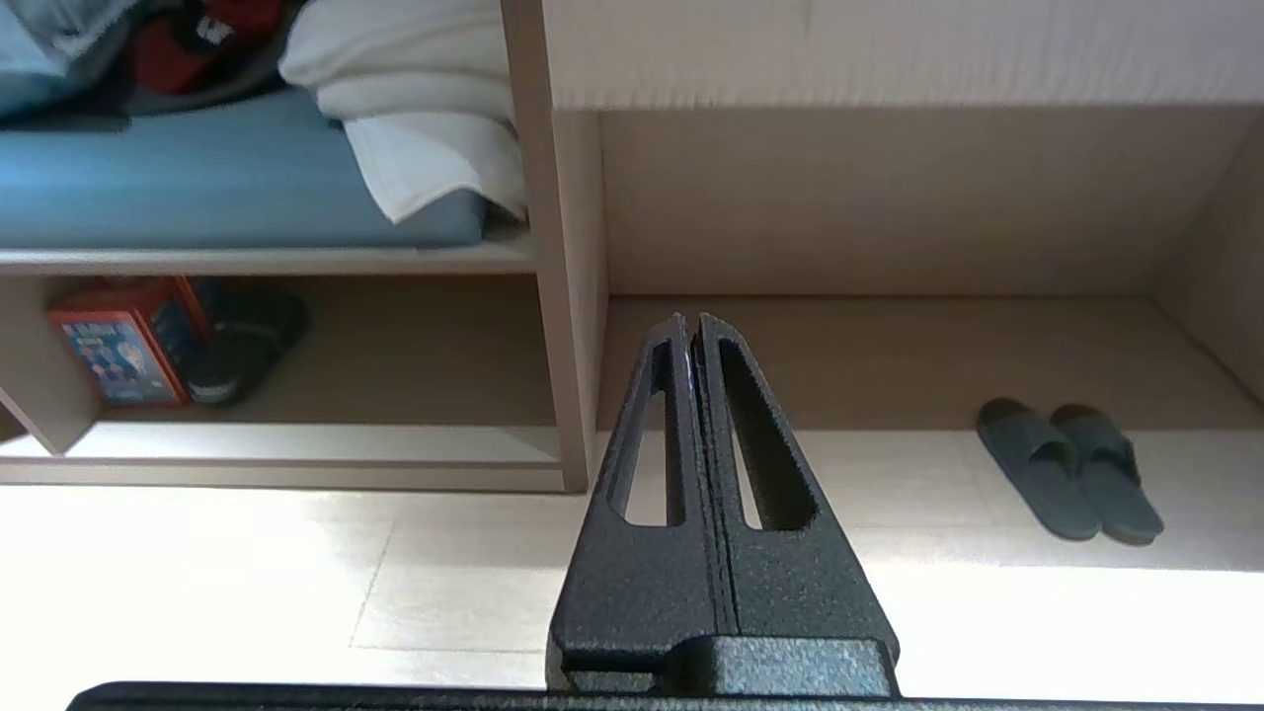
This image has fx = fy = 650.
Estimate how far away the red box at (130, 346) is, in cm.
101.1
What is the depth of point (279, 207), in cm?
72.7
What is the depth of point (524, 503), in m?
0.993
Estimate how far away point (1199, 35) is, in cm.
55.8
